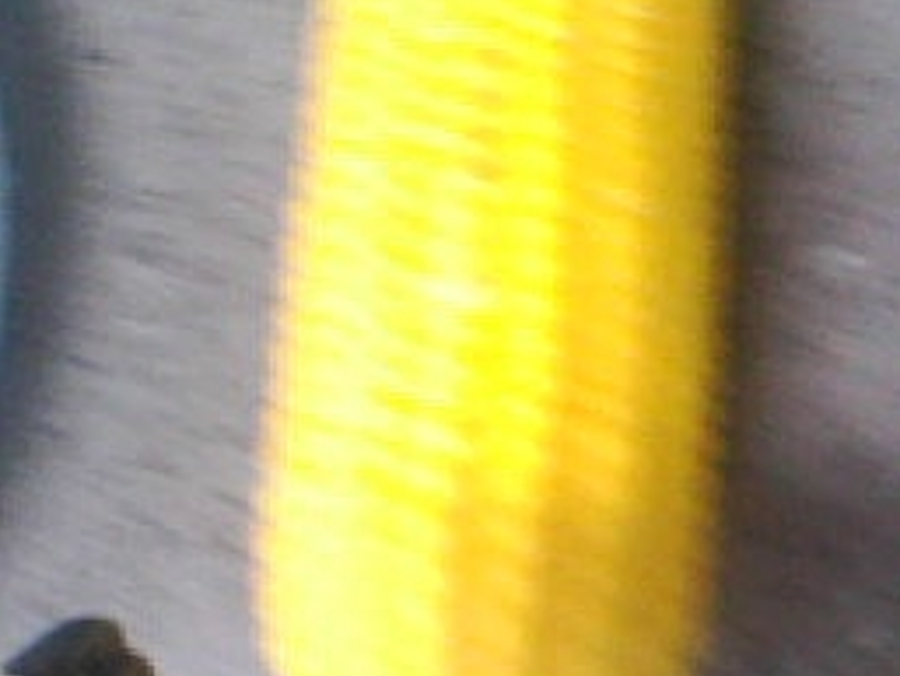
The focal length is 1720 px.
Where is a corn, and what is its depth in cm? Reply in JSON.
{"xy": [485, 520], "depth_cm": 17.9}
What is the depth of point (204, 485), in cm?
23.6
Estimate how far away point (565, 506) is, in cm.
18.2
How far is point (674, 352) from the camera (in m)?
0.19
